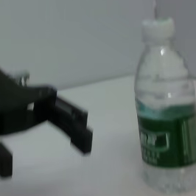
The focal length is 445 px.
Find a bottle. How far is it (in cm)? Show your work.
Pixel: (165, 109)
Opposite edges: (158, 18), (173, 192)
Apparent size = √((173 − 158)² + (192 − 18)²) = 175 px
Physical size ≈ 17.6 cm
Depth = focal length × physical size / apparent size = 445 × 17.6 / 175 = 44.8 cm
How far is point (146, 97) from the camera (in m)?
0.446
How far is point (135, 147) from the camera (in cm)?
58.3
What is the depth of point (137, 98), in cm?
46.0
